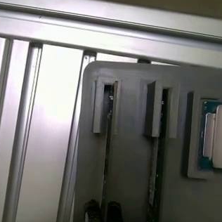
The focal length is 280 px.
Tell me: the point at [89, 213] or the point at [30, 68], which is nearer the camera?
Answer:
The point at [89, 213]
How far off is the ram at [105, 161] from whoever took this picture? A rough figure will do.
Answer:
19 cm
What depth would a depth sensor at the camera report for the point at [58, 148]? A rough figure will do.
Answer:
20 cm
In three-dimensional space, how far apart are the ram at [105, 161] and the point at [143, 213]? A rough figure will do.
Answer:
4 cm
Tell me the distance between the point at [28, 95] and the point at [58, 148]. A rough figure will do.
Answer:
4 cm
Find the distance between the point at [96, 127] and the camera. A rough figure will do.
Answer:
19 cm
Determine whether the point at [80, 171] is located at a distance greater than 10 cm from the camera.
Answer:
Yep
